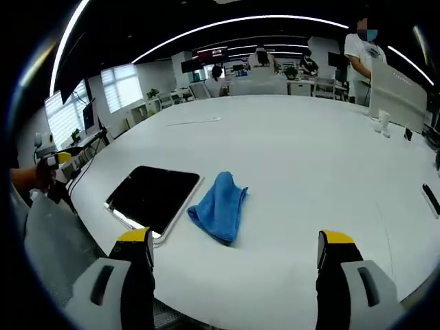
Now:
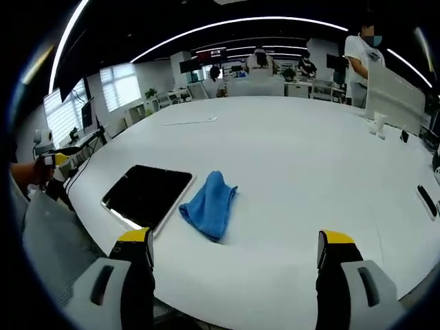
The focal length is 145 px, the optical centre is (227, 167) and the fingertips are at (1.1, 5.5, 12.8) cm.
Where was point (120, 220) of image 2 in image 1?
[123, 222]
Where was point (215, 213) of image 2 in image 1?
[226, 216]
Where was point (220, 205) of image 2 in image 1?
[230, 207]
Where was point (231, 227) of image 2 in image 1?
[242, 230]
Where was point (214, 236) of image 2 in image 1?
[226, 239]
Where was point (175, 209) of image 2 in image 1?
[183, 211]
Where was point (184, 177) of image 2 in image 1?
[191, 178]
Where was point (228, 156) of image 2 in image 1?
[235, 156]
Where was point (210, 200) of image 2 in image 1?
[220, 202]
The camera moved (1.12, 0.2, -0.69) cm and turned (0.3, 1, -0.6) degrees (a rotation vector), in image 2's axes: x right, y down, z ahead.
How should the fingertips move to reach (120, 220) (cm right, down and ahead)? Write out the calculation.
Same point in image 1: (123, 222)
Lens distortion: too large to triangulate
Depth by eye ≈ 21.0 cm
Right of the camera ≈ -20.7 cm
Down from the camera ≈ 10.3 cm
Offset = (right, down, depth) - fingertips = (-20.7, 10.3, 21.0) - (1.1, 5.5, 12.8) = (-21.8, 4.8, 8.2) cm
Between the fingers? no
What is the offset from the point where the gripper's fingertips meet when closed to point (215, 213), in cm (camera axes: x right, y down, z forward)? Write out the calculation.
Same point in image 1: (226, 216)
Lens distortion: small
Corrected for the turn = (226, 216) rotated by (-0.3, -1, 0.6) degrees = (223, 217)
Parallax in x = 223 - 215 = 8 px, too small to triangulate
Depth by eye ≈ 20.0 cm
Right of the camera ≈ -1.8 cm
Down from the camera ≈ 6.6 cm
Offset = (right, down, depth) - fingertips = (-1.8, 6.6, 20.0) - (1.1, 5.5, 12.8) = (-2.9, 1.1, 7.2) cm
Between the fingers? no
